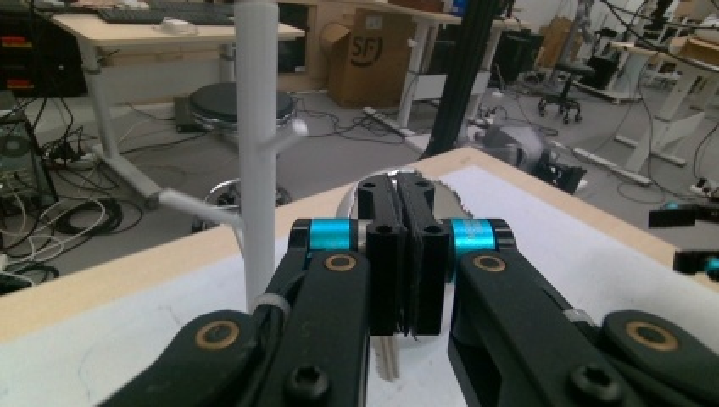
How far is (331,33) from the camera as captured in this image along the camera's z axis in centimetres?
252.1

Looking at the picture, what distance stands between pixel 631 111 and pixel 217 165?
3.974 meters

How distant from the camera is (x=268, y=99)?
0.587ft

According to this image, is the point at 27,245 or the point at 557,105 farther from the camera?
the point at 557,105

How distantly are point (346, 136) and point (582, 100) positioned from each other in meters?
3.011

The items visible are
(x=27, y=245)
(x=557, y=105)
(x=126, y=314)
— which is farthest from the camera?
(x=557, y=105)

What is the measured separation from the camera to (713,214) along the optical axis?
0.382m

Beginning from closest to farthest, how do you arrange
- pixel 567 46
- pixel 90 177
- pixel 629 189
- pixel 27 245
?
pixel 27 245
pixel 90 177
pixel 629 189
pixel 567 46

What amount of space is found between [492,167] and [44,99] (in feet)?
8.158

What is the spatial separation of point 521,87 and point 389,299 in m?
4.181

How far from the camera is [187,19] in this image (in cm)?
130.4

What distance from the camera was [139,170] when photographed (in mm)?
1509

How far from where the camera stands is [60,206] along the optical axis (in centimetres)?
133.9

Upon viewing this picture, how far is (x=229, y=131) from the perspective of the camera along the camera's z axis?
1003mm

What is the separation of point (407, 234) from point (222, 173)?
5.736 feet

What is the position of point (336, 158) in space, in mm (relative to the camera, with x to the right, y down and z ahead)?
(-126, -244, 2000)

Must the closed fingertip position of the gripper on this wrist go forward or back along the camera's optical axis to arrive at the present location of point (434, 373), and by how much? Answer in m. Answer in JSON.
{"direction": "forward", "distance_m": 0.199}

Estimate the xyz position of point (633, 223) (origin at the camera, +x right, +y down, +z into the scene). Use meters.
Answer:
(1.415, 0.100, 1.889)

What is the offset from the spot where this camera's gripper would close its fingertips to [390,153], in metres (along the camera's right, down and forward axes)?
(0.171, -0.300, 2.035)

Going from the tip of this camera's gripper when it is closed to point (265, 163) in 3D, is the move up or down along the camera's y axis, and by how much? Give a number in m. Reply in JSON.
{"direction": "up", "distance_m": 0.029}

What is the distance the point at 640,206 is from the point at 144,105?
294.9 centimetres

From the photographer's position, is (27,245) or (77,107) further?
(77,107)

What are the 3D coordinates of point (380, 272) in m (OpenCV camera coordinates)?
(0.005, 0.015, 0.083)

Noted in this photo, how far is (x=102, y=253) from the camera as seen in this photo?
1201mm

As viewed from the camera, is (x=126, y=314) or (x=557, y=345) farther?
(x=126, y=314)

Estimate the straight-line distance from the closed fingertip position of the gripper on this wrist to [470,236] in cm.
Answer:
3.1

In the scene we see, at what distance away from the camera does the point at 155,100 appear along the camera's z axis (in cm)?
224.3
